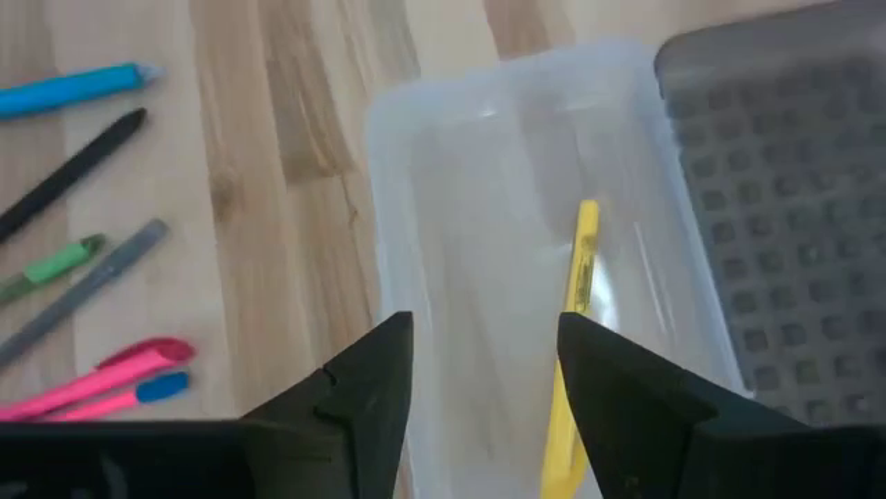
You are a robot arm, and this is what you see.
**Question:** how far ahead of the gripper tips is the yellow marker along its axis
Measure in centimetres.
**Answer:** approx. 5.1 centimeters

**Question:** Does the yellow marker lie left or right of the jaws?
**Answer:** right

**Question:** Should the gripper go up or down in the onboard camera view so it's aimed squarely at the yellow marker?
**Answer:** down

